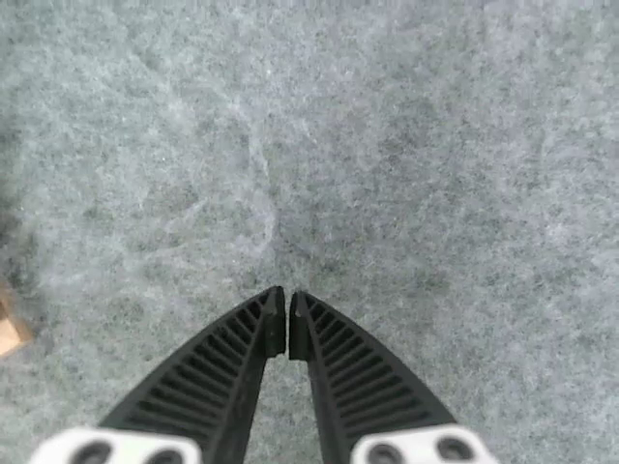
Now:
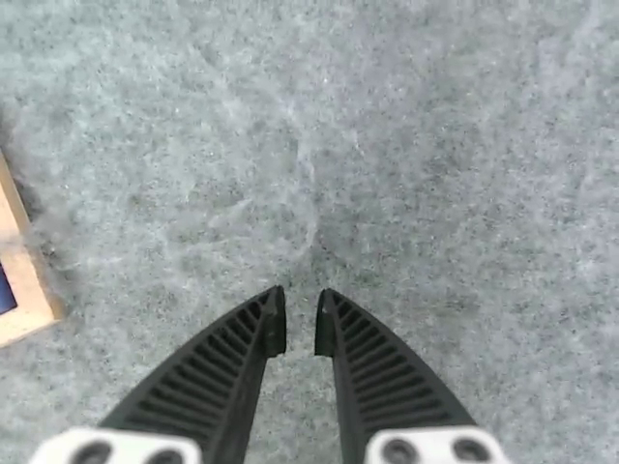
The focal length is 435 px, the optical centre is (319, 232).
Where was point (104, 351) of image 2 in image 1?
[76, 369]
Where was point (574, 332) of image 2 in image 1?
[549, 298]
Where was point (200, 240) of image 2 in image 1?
[159, 247]
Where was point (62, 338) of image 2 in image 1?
[33, 360]
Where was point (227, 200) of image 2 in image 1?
[183, 204]
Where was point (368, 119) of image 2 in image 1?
[318, 106]
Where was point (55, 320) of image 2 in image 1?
[23, 343]
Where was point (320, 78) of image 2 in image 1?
[264, 70]
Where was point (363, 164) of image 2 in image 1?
[317, 152]
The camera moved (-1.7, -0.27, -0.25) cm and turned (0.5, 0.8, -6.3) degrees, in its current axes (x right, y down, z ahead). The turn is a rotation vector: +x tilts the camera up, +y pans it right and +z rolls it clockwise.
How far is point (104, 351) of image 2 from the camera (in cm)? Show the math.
Match in image 1: (76, 369)
Lens distortion: small
Without the rotation = (76, 369) rotated by (-0.5, -0.8, 6.3) degrees = (53, 346)
Shift in x = 53 − 104 = -51 px
Pixels from centre = 53 − 319 = -266 px
Depth = (focal length × move right − pixels from centre × move ahead) / shift = (435 × (-1.7) − (-266) × (-0.25)) / (-51) = (-739.5 − 66.5) / (-51) = -806 / (-51) = 15.8 cm
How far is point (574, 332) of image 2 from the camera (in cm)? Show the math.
Match in image 1: (549, 298)
Lens distortion: small
Without the rotation = (549, 298) rotated by (-0.5, -0.8, 6.3) degrees = (533, 326)
Shift in x = 533 − 574 = -41 px
Pixels from centre = 533 − 319 = 214 px
Depth = (focal length × move right − pixels from centre × move ahead) / shift = (435 × (-1.7) − 214 × (-0.25)) / (-41) = (-739.5 − (-53.5)) / (-41) = -686 / (-41) = 16.7 cm
